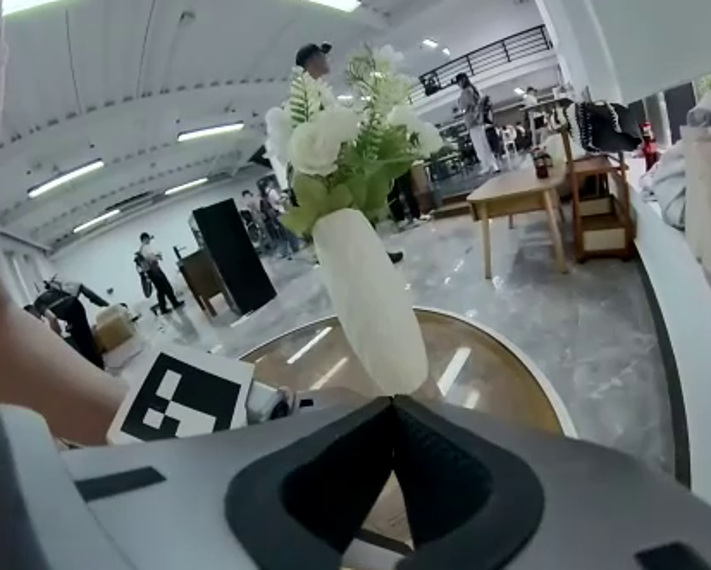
Which is at a greater distance from the camera, the tall white vase seen at (365, 305) or pixel (252, 88)? pixel (252, 88)
How far is pixel (174, 171) from where the picture was taken (centimeters)? 454.2 cm
Distance, pixel (625, 340) to pixel (216, 216) (centimeters)? 291.4 cm
Report the depth value at pixel (519, 317). (Unit: centimeters) 96.8 cm
